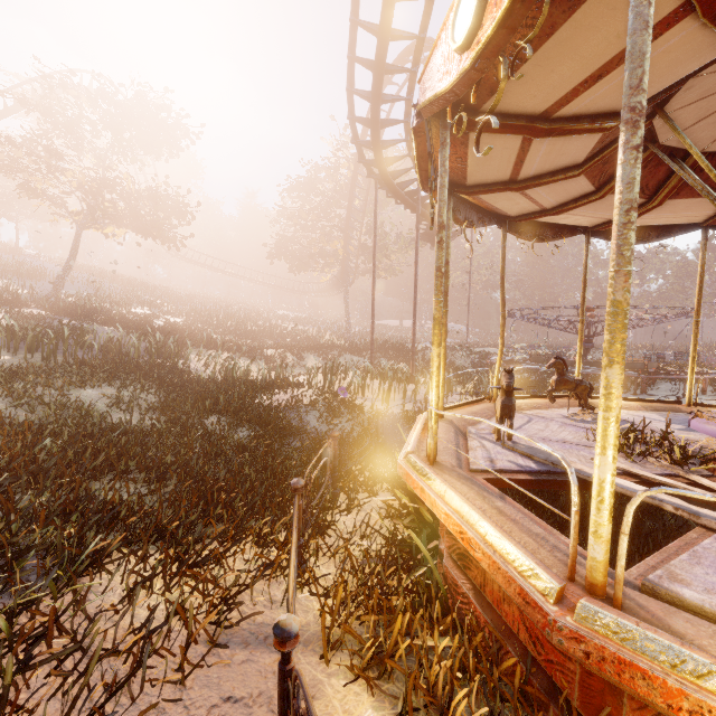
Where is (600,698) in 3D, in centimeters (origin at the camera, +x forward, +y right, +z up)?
(204, 138, -194)

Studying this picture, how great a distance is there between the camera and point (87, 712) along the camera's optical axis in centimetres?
209

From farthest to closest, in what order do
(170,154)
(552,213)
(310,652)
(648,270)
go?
(648,270) > (170,154) > (552,213) > (310,652)

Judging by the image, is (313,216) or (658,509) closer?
(658,509)

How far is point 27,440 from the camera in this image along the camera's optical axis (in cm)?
480

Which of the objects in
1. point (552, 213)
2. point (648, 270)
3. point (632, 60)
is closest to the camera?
point (632, 60)

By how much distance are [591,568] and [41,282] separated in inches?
1587

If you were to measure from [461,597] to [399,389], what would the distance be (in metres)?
10.9

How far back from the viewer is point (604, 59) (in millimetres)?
2641

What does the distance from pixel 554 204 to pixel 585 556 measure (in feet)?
16.9

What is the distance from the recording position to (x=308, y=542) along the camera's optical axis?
441 cm

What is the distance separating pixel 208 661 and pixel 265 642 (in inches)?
19.8

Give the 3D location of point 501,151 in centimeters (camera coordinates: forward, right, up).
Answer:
(403, 162, 232)

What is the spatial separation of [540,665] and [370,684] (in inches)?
46.7

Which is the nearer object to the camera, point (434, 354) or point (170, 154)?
point (434, 354)

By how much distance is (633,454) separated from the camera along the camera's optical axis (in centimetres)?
427

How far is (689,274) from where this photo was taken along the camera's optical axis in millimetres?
63125

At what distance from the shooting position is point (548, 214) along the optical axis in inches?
232

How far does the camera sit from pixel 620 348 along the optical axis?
1.74 metres

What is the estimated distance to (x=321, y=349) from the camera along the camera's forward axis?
2466 centimetres

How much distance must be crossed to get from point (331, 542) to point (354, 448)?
321cm

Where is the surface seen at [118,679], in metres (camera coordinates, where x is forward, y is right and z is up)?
(2.33, -1.56, -2.10)

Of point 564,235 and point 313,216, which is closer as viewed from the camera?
point 564,235
